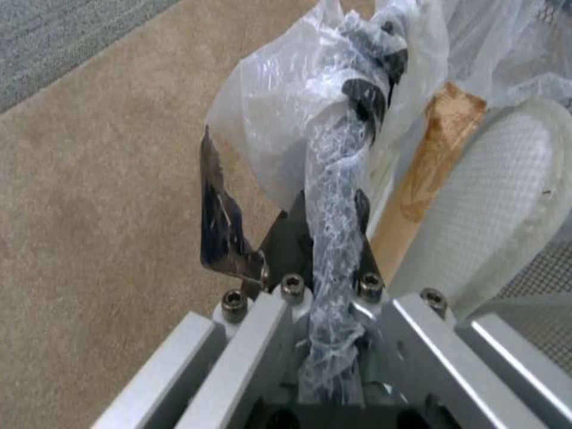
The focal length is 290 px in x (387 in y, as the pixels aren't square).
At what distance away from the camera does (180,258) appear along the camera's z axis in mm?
348

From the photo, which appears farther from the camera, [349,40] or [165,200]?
[165,200]

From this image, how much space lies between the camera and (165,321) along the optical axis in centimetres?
31.7

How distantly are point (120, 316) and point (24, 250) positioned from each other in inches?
4.63

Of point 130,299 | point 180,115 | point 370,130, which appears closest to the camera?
point 370,130

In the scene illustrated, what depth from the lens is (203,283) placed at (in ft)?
1.128

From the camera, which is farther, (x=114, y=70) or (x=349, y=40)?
(x=114, y=70)

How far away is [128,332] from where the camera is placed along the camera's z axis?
0.304 metres

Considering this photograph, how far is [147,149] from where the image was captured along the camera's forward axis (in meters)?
0.397

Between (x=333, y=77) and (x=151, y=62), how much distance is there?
0.431m

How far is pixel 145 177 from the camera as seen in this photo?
1.243 ft

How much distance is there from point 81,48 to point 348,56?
48.5 centimetres

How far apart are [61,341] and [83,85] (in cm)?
27.9

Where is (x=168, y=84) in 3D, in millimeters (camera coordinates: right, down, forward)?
(-184, -156, 455)

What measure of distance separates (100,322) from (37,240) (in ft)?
0.341

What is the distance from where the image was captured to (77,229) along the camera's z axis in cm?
33.1

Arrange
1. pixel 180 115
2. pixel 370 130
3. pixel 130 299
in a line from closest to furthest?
1. pixel 370 130
2. pixel 130 299
3. pixel 180 115

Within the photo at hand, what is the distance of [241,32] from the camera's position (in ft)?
1.832

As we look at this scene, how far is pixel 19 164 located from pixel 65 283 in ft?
0.457

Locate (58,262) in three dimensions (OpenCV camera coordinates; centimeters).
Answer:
(-24.7, 3.7, 31.3)

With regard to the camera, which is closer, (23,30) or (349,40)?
(349,40)

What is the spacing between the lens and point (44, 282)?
0.302 metres

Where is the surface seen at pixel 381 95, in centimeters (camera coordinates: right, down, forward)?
(4.3, -4.1, 13.0)
